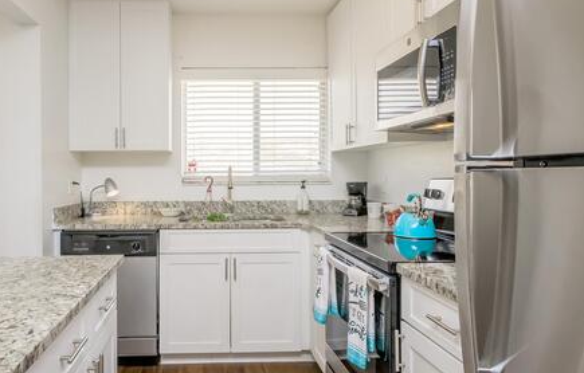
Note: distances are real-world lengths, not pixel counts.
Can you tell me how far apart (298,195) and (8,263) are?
225 cm

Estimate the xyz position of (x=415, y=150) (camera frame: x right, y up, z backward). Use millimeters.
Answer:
(752, 224, -2690)

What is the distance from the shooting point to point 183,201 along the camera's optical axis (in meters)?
3.18

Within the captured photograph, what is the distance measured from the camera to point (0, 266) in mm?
1246

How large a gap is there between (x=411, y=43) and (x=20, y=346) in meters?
1.64

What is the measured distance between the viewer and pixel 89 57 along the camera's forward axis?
2769 millimetres

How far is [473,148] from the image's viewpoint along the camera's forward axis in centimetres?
77

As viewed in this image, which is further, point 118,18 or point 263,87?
point 263,87

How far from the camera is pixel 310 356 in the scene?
2800 mm

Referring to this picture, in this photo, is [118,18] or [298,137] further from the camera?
[298,137]

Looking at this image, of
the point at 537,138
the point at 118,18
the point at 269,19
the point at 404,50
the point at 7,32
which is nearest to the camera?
the point at 537,138

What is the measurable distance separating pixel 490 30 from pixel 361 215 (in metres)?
2.54

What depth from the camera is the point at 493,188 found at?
28.5 inches

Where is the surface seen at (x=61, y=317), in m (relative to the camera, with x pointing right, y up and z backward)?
(-0.51, -0.29, -0.85)

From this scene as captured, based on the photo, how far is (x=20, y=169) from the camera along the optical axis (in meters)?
2.23

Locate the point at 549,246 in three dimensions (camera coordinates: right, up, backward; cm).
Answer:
(36, -8, -64)

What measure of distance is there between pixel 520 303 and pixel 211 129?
2.85m

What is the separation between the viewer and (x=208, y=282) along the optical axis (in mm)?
2649

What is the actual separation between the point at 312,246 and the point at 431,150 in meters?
0.92

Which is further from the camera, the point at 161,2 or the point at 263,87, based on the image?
the point at 263,87

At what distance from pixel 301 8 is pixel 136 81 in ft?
4.49

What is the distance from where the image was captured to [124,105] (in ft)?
9.29

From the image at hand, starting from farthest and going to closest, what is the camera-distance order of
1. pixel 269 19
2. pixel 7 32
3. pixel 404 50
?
1. pixel 269 19
2. pixel 7 32
3. pixel 404 50
